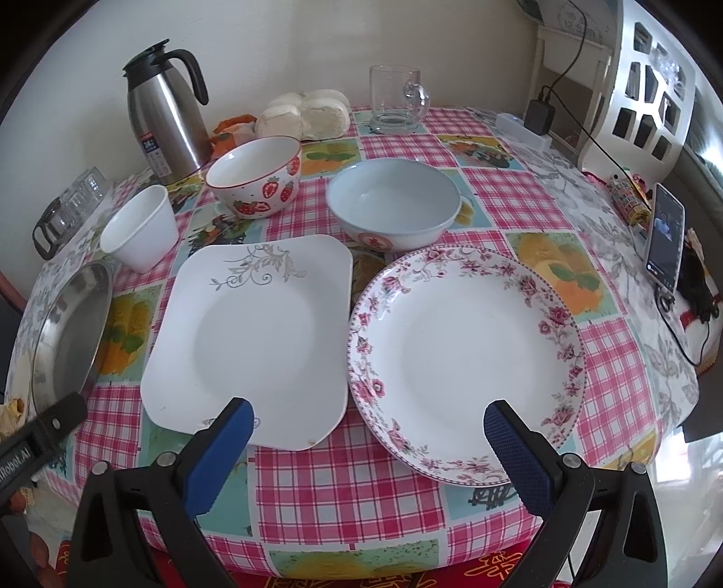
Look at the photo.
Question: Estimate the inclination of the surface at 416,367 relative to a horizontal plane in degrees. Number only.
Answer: 6

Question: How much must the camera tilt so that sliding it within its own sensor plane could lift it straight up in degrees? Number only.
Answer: 56

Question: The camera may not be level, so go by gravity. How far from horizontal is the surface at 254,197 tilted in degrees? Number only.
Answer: 77

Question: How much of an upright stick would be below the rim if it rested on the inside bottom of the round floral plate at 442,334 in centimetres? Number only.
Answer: 2.6

